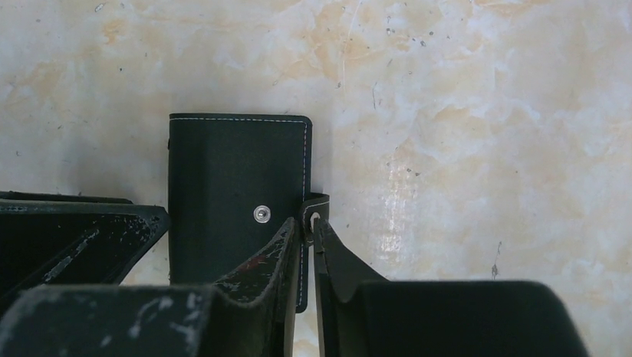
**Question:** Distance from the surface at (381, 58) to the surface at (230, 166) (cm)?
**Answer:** Best guess: 10.6 cm.

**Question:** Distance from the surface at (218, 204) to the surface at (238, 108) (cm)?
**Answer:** Best guess: 5.7 cm.

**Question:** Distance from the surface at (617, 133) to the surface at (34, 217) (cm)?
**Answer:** Best guess: 29.7 cm.

